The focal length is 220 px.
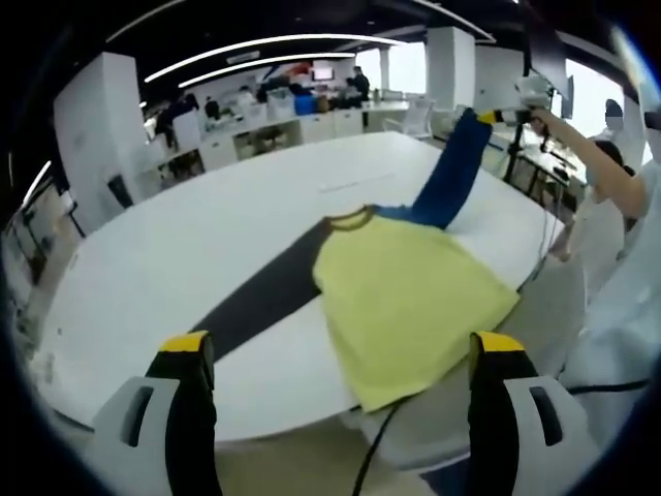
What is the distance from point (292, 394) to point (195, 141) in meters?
2.561

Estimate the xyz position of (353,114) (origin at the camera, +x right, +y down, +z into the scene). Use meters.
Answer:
(0.176, -1.562, 2.366)

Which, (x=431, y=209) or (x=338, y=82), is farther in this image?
(x=338, y=82)

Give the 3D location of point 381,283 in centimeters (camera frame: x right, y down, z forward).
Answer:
(7.9, 7.8, 39.9)

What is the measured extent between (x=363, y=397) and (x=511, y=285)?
376 mm

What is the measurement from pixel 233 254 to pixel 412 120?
2.467m

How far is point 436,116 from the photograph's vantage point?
9.725 feet

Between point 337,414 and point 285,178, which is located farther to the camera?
point 285,178

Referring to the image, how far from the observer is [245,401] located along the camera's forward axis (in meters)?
0.239

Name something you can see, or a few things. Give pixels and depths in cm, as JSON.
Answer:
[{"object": "white counter", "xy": [207, 238], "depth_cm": 55.0}, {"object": "blue sleeve", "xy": [450, 176], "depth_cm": 45.1}, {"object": "yellow garment", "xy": [408, 295], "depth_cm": 37.4}]

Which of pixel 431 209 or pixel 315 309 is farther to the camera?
pixel 431 209

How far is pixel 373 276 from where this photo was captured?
1.356 feet

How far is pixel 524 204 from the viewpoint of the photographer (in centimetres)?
59.6

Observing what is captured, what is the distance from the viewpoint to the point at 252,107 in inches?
75.94

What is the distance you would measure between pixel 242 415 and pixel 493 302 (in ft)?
1.553

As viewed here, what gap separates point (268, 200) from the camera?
26.60 inches

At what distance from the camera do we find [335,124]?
2348mm

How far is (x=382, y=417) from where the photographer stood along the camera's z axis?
22.0 centimetres
